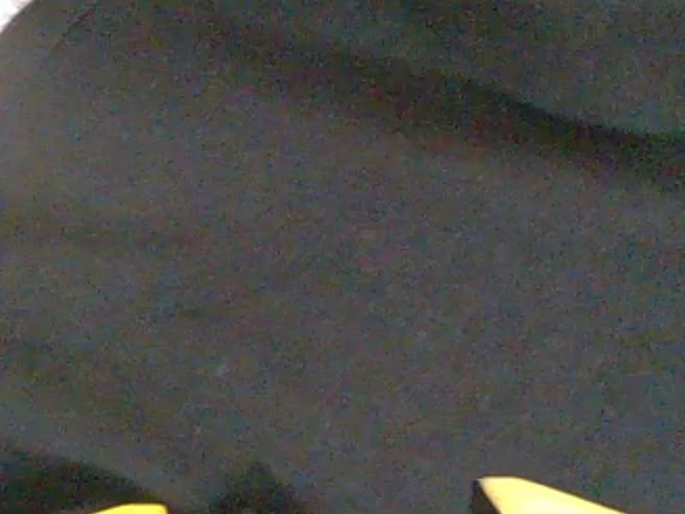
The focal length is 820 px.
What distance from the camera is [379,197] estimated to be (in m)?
0.165

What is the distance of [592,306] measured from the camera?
6.68 inches

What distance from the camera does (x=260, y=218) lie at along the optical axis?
0.542ft

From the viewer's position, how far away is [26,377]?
16.9 centimetres

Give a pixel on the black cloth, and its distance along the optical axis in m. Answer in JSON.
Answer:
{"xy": [443, 176], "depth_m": 0.165}

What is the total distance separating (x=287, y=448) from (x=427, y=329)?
0.126 feet

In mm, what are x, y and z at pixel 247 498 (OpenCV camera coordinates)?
(-20, 51, 174)

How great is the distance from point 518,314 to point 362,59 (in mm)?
60

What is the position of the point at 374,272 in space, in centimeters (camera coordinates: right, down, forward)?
(0.6, 0.3, 16.7)

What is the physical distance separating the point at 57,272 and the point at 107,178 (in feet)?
0.072

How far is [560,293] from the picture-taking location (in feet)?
0.555

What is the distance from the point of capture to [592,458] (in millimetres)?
175

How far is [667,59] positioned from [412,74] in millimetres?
50

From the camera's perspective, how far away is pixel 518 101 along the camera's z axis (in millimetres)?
163

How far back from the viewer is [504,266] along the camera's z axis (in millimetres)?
168
